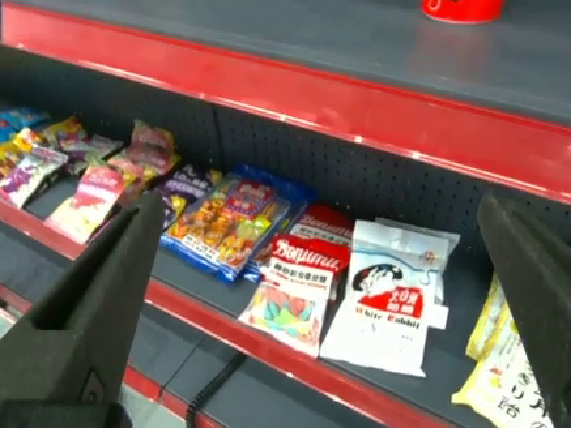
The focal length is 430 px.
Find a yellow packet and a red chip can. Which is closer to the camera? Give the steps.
Yellow packet: at (486, 322), depth ≈ 59.8 cm
Red chip can: at (465, 5), depth ≈ 33.4 cm
Comparison: 33.4 < 59.8
Closer: red chip can
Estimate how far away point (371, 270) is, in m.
0.626
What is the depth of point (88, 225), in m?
0.773
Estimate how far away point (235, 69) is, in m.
0.319
